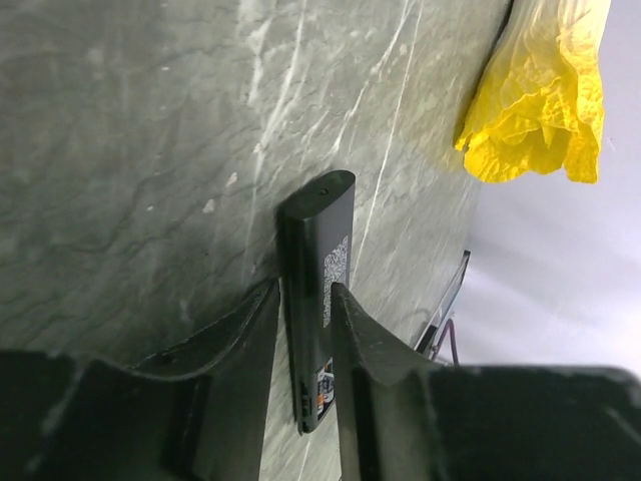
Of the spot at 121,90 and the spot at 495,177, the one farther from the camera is the spot at 495,177.
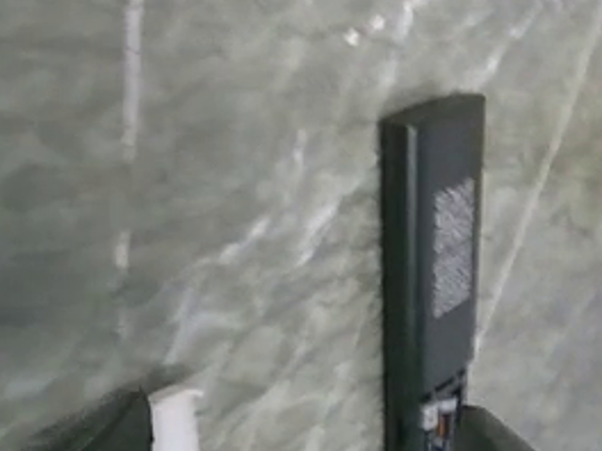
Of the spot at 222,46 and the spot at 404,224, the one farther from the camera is the spot at 404,224.
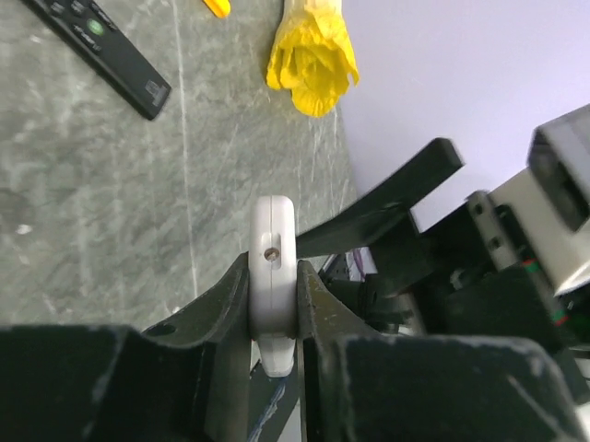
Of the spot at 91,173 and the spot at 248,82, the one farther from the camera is the spot at 248,82.
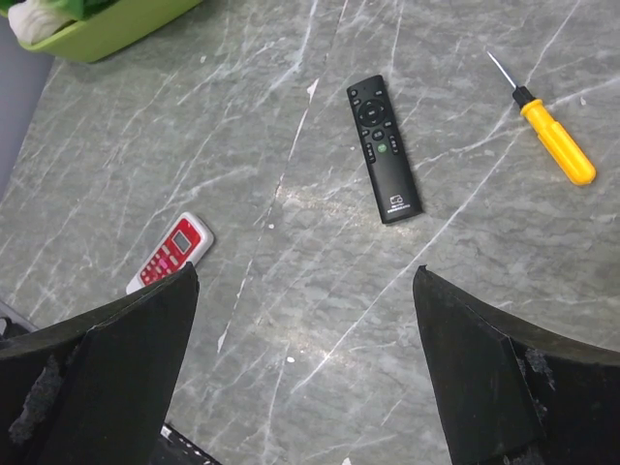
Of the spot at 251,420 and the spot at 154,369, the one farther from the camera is the spot at 251,420.
